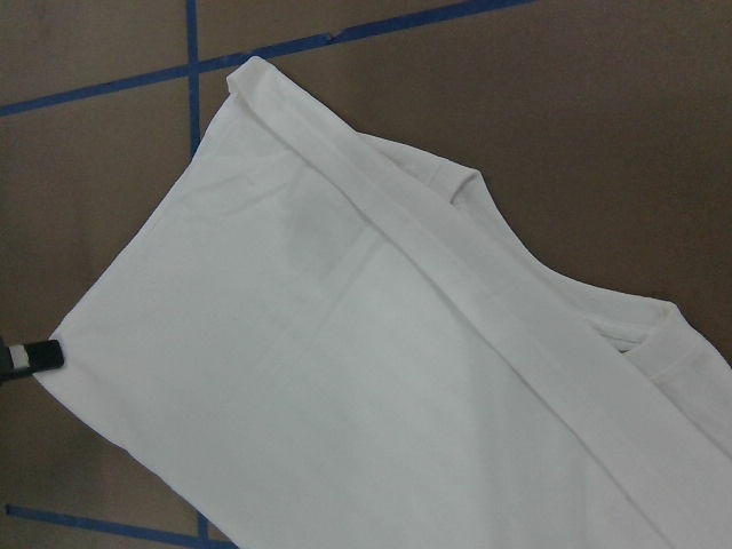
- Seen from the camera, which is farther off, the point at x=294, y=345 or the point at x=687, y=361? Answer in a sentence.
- The point at x=294, y=345 is the farther one.
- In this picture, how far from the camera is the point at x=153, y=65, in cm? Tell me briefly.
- Depth: 45.5 centimeters.
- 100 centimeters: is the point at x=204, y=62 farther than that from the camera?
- no
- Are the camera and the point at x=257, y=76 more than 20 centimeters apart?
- yes
